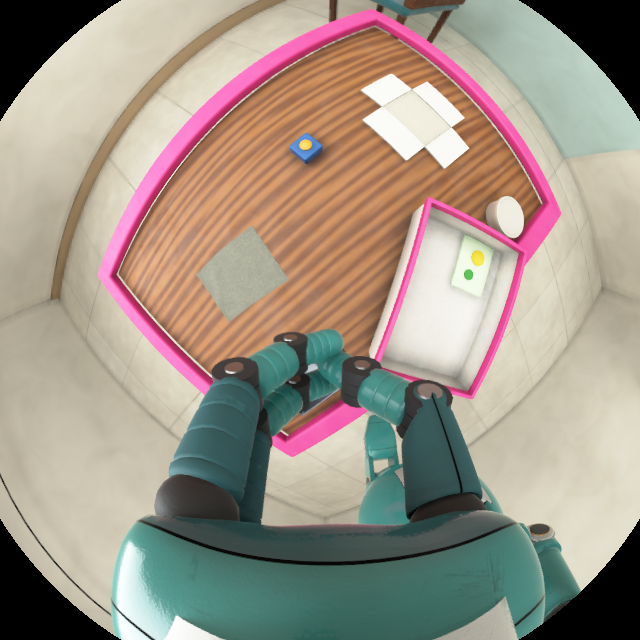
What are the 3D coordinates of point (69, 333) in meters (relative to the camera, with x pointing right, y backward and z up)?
(-2.334, -1.176, -0.126)

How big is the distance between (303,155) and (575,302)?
2487 millimetres

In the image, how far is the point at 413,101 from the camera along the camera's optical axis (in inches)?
11.37

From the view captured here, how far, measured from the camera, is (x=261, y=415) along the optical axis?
8.4 centimetres

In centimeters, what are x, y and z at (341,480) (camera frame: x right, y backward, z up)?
(19.6, -170.8, -146.4)

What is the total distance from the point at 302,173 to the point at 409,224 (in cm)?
22.4

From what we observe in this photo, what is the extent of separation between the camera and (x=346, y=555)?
19mm

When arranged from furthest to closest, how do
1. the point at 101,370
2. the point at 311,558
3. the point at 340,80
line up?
the point at 101,370 → the point at 340,80 → the point at 311,558

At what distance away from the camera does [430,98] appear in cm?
27.9

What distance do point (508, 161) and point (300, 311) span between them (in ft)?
2.056

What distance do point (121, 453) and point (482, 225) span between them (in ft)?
7.528

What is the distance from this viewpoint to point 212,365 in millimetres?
496

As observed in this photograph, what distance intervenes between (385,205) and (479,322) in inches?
12.13

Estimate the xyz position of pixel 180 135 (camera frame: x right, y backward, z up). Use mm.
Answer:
(-289, -295, 382)

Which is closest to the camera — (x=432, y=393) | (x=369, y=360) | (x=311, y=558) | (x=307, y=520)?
(x=311, y=558)

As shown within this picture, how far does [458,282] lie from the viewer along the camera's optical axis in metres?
0.381

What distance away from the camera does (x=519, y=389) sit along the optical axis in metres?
1.383

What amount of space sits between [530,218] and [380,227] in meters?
0.426

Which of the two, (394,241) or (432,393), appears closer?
(432,393)

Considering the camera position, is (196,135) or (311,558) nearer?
(311,558)

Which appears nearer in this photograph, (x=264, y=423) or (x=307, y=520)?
(x=264, y=423)

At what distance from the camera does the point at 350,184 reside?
1.202 feet

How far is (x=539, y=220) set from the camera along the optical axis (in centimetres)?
32.6
